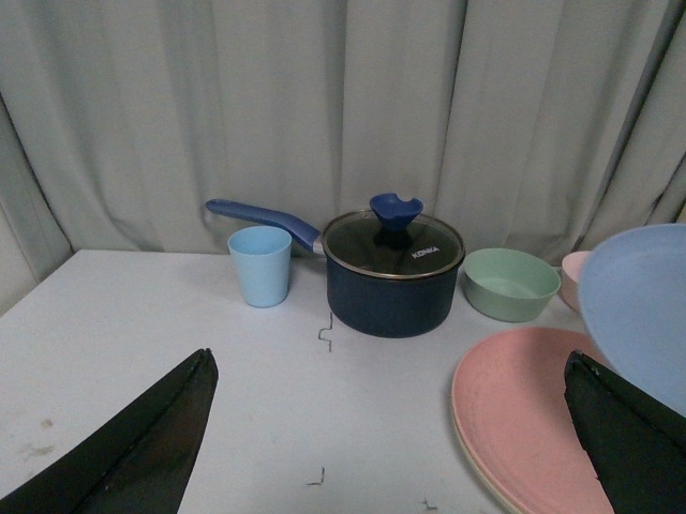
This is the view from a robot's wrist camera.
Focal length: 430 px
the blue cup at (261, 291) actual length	4.0 inches
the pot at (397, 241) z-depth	19.8 inches
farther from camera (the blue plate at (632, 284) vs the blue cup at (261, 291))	the blue cup
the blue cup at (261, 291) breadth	2.5 inches
